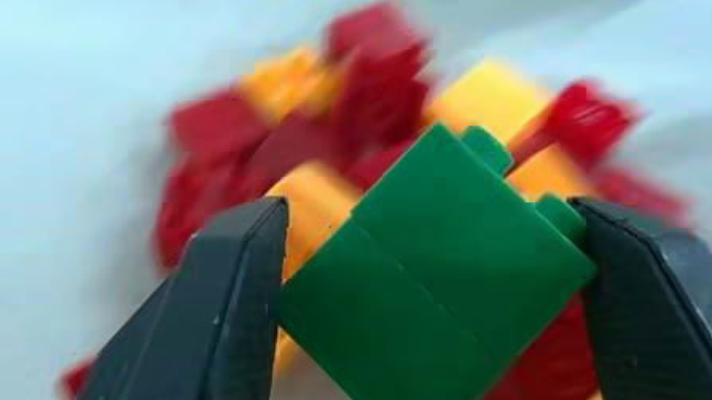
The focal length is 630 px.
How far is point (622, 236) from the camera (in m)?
0.084
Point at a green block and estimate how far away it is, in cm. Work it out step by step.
Position in the image: (367, 321)
Edges: (340, 383), (428, 295)
Size in pixels = sqrt((428 - 340)^2 + (383 - 295)^2) = 124 px
Physical size ≈ 1.9 cm
Distance from the camera = focal length * physical size / size in pixels = 630 * 1.9 / 124 = 9.7 cm
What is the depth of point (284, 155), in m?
0.200
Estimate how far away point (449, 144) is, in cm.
9.3
